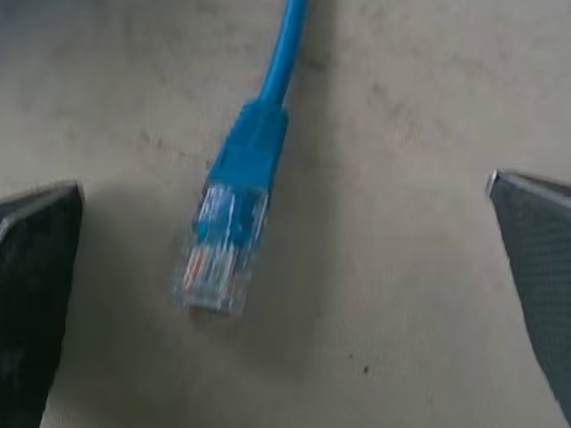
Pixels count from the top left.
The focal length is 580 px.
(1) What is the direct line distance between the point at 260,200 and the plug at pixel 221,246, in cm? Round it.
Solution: about 1 centimetre
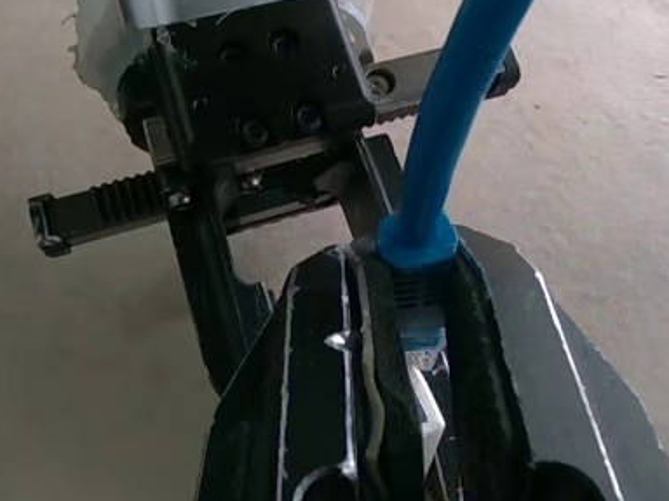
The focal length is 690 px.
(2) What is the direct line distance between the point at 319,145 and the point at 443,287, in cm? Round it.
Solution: about 5 centimetres
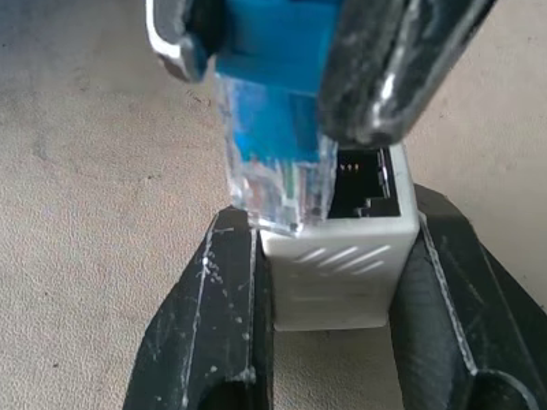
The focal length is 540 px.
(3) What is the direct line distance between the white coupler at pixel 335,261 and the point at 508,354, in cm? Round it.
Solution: about 3 centimetres
